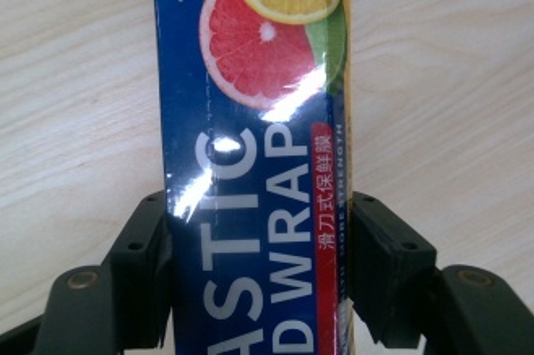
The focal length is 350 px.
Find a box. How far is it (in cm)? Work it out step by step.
Location: (254, 52)
Edges: (165, 195), (347, 192)
Apparent size = sqrt((347 - 165)**2 + (195 - 192)**2) = 182 px
Physical size ~ 4.4 cm
Depth = focal length * physical size / apparent size = 350 * 4.4 / 182 = 8.5 cm
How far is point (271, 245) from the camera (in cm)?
8.3
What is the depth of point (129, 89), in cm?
14.5
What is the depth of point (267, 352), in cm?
8.4
